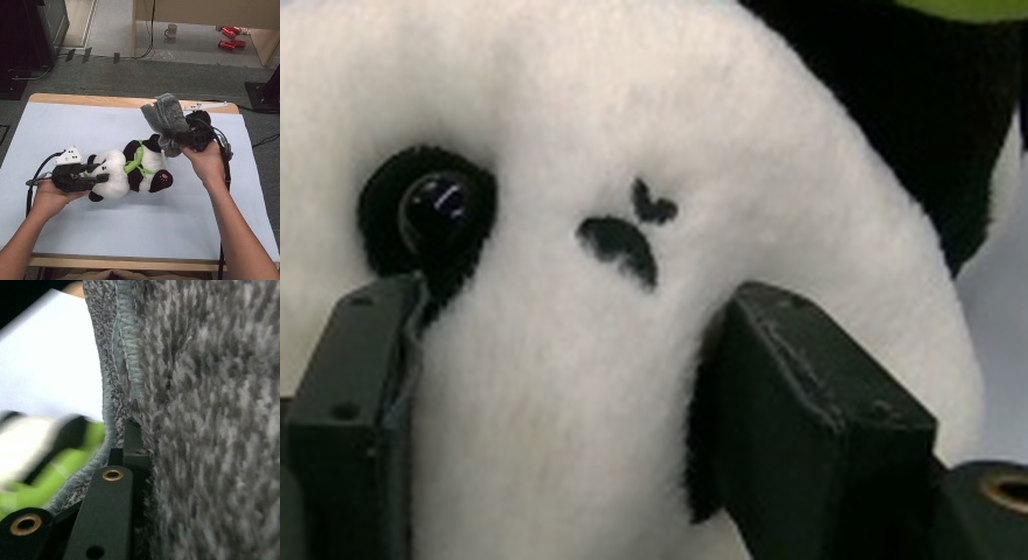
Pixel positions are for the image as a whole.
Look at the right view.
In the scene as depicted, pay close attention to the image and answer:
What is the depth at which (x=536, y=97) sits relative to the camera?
112 mm

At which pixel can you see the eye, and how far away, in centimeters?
(437,208), 10.2 centimeters

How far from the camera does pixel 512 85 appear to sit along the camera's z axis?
112mm

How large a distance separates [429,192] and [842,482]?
57 millimetres

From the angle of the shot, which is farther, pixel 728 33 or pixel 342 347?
pixel 728 33

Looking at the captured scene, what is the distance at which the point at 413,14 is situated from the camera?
11.4 centimetres

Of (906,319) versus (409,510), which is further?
(906,319)

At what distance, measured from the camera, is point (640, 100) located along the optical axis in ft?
0.376

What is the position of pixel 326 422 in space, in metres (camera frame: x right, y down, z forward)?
(-0.027, 0.012, 0.068)

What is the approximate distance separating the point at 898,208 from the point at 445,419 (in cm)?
6.3

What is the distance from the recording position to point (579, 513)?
9.8cm

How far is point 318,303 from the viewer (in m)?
0.098

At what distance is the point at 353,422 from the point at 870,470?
0.043 m

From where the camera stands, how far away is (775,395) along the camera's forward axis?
0.282ft

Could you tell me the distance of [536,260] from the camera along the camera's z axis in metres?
0.103

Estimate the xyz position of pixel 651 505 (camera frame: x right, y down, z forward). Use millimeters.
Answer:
(0, 25, 94)

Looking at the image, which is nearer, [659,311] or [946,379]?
[659,311]

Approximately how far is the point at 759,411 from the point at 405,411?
0.035m
